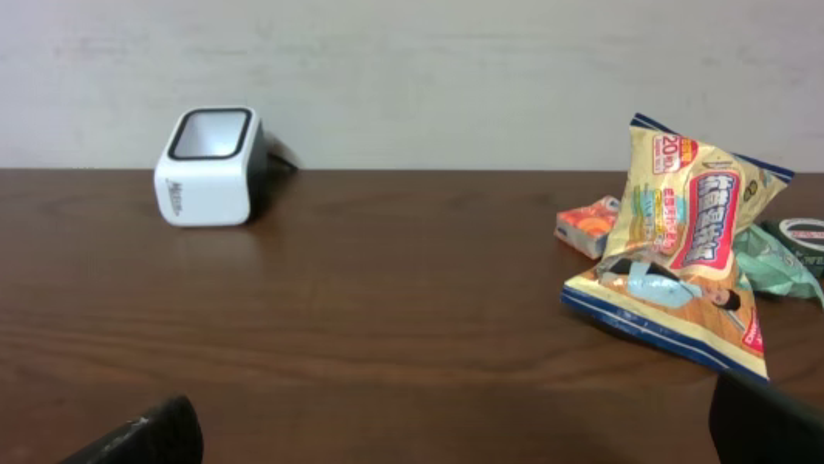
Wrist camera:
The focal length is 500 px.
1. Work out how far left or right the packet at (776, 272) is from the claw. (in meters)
right: 0.253m
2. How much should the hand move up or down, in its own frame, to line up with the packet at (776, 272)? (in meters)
down: 0.104m
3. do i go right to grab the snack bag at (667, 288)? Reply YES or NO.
YES
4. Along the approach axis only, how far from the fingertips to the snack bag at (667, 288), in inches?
8.4in
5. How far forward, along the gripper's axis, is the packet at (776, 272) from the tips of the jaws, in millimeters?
265mm
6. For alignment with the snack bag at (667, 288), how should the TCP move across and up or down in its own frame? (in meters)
right: 0.145m, then down: 0.089m
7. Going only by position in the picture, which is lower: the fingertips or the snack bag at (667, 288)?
the fingertips
